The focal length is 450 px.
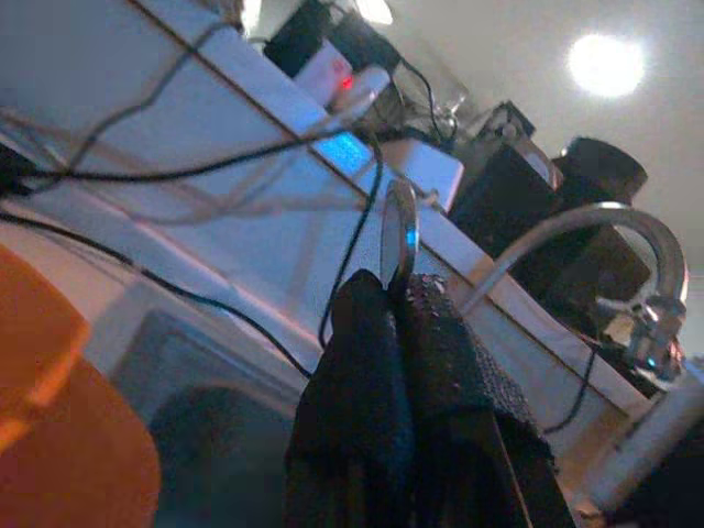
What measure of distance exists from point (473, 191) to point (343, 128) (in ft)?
0.80

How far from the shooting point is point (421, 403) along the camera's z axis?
0.202ft

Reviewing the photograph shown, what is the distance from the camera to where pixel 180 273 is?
44.6 cm

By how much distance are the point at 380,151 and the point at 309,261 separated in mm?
135

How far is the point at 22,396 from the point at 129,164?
292 millimetres

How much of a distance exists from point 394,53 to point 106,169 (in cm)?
30.8

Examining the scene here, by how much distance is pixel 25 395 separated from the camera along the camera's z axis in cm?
15.7

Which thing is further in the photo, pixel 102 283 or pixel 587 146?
pixel 587 146

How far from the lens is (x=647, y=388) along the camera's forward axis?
0.60m

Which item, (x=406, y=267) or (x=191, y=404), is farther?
(x=191, y=404)

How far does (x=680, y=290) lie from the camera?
32.5cm

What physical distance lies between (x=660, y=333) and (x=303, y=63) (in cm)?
40.3

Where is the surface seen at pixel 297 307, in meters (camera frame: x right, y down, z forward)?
(-0.063, 0.045, 0.491)

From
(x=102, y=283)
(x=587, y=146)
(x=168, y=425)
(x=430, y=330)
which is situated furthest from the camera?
(x=587, y=146)

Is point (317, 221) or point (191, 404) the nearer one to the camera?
point (191, 404)

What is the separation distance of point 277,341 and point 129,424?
25.5 centimetres

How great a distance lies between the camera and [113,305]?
14.16 inches

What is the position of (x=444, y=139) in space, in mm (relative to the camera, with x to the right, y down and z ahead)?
(95, -135, 468)

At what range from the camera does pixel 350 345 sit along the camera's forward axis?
67 millimetres

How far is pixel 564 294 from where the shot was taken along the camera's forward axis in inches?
23.45

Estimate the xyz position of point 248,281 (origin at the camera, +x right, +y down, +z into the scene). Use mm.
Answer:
(-113, 15, 473)

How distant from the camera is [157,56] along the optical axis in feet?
1.23

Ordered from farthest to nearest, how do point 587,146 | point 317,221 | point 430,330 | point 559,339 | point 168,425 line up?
point 587,146 → point 559,339 → point 317,221 → point 168,425 → point 430,330
